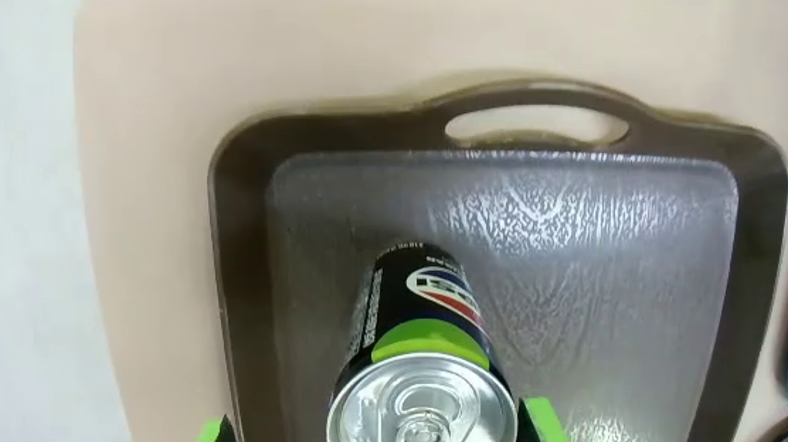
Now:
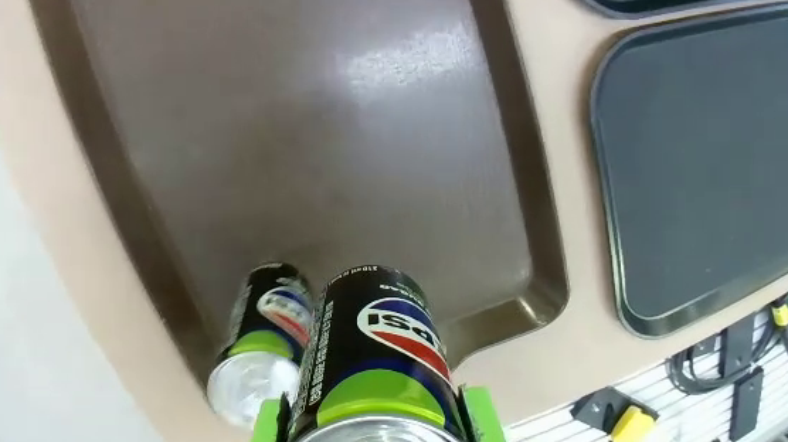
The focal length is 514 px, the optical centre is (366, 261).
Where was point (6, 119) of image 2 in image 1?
[130, 320]
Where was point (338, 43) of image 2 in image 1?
[575, 401]
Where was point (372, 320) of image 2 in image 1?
moved
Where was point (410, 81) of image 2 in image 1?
out of view
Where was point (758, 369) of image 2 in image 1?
out of view
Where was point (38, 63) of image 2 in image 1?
[198, 278]
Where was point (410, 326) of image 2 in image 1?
moved
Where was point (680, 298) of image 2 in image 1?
out of view
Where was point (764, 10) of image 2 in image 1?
out of view
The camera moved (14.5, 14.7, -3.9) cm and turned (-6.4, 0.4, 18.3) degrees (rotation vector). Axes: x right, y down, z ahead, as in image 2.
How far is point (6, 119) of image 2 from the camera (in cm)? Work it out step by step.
In image 1: (130, 320)
Lens distortion: too large to triangulate
Depth ≈ 30.1 cm
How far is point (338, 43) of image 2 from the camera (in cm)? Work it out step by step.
In image 1: (575, 401)
Lens distortion: too large to triangulate
Depth ≈ 30.6 cm
